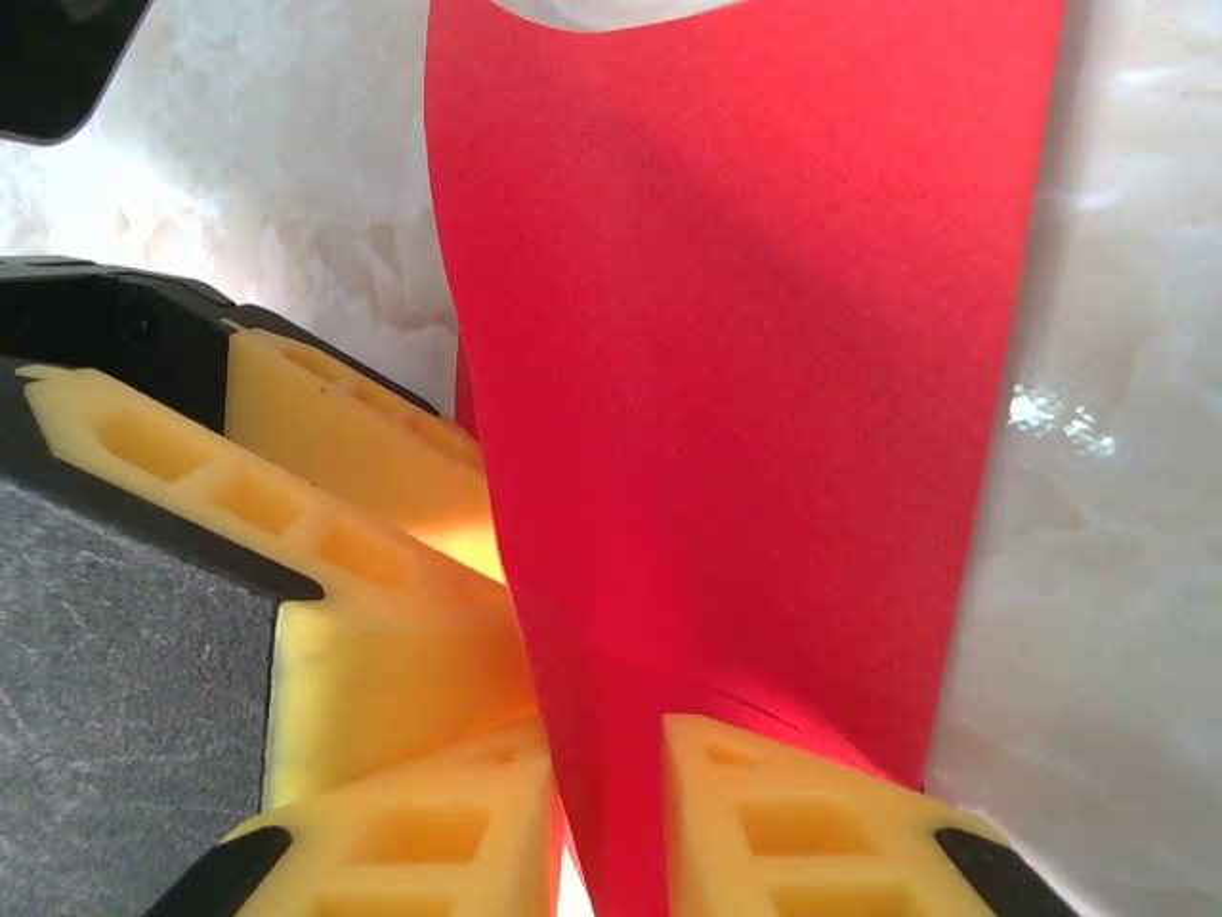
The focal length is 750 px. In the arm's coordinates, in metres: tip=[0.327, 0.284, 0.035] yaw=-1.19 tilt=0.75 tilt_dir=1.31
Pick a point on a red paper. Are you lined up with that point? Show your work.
Red paper: at (736, 228)
Going straight down, the gripper lands at: (702, 703)
Error right in the picture ≈ 0.007 m
Error up in the picture ≈ 0.067 m
Picture right, in the arm's axes = (cos(yaw), sin(yaw)) = (cos(-1.19), sin(-1.19)) = (0.372, -0.928)
Picture up, in the arm's axes = (-sin(yaw), cos(yaw)) = (0.928, 0.372)
Move = error right · picture right + error up · picture up = 0.007 · (0.372, -0.928) + 0.067 · (0.928, 0.372) = (0.065, 0.018) m
Target = tip + move = (0.327, 0.284) + (0.065, 0.018) = (0.392, 0.302) m
Length of the move = √(0.065² + 0.018²) = 0.067 m
Lined up (within 0.02 m)? 0.067 ≥ 0.02, so no
